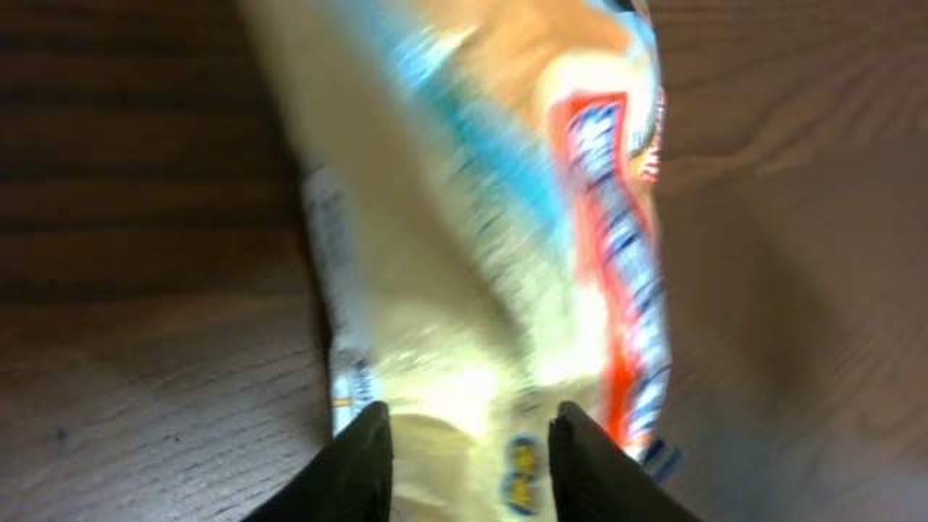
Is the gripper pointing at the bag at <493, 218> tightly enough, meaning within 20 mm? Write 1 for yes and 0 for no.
0
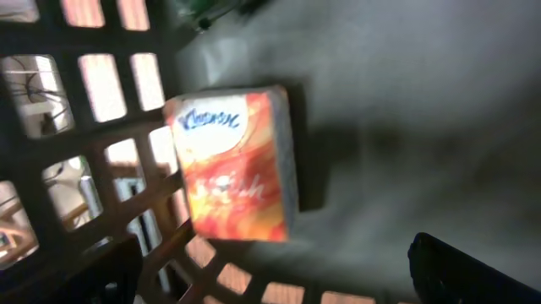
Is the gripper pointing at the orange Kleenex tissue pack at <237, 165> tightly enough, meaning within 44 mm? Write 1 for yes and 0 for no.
1
